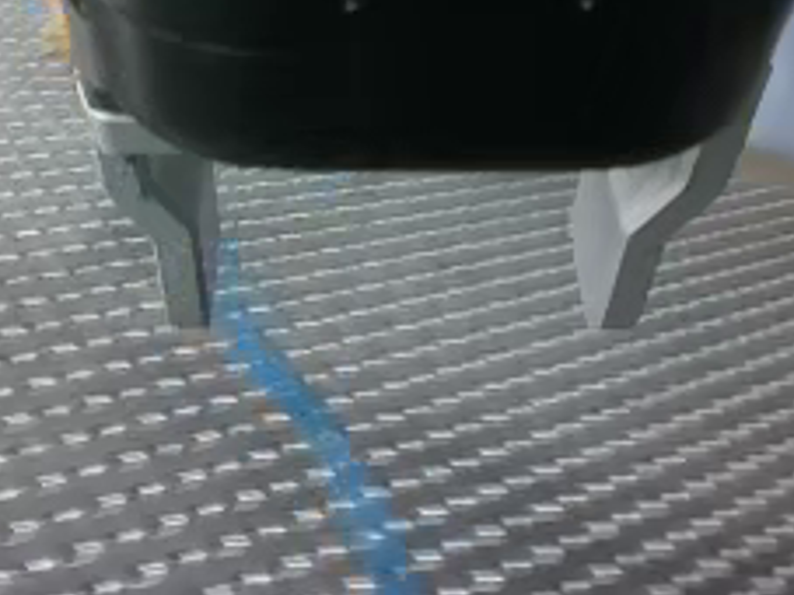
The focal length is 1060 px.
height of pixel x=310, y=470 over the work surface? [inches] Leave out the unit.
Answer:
0.0
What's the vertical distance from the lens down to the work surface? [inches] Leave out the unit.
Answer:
10.2
